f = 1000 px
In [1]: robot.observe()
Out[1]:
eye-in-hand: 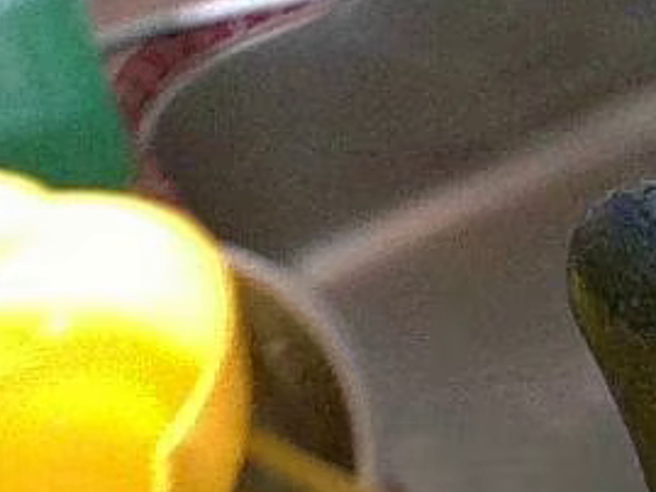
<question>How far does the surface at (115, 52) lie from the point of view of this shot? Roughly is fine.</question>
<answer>approximately 43 centimetres</answer>
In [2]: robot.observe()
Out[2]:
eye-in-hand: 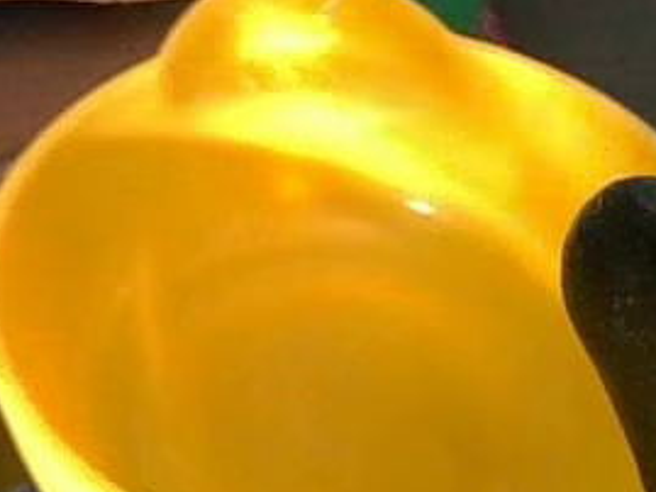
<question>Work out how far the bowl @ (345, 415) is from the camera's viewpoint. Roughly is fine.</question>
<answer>approximately 18 centimetres</answer>
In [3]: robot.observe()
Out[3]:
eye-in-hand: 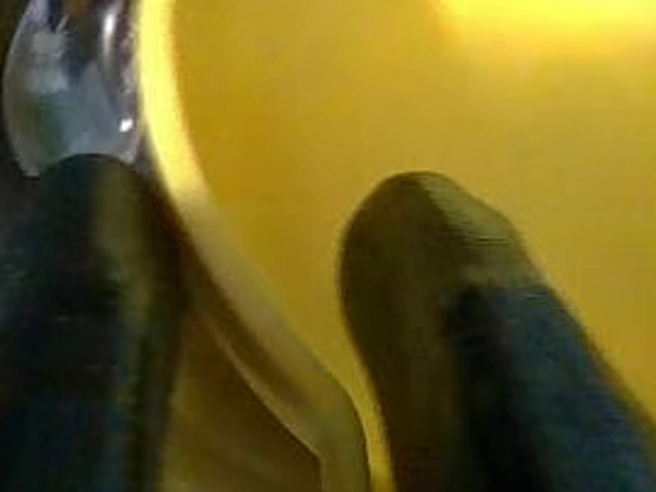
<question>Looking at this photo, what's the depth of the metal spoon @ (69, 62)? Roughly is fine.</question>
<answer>approximately 12 centimetres</answer>
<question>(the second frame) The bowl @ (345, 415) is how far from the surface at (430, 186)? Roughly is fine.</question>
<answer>approximately 5 centimetres</answer>
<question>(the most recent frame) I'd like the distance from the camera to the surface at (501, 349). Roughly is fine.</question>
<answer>approximately 7 centimetres</answer>
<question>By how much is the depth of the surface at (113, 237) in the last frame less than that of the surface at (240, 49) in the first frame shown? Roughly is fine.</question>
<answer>35 centimetres</answer>
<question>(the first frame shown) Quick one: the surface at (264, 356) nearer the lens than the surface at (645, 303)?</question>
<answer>no</answer>
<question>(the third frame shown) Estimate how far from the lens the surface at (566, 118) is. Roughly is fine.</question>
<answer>approximately 16 centimetres</answer>
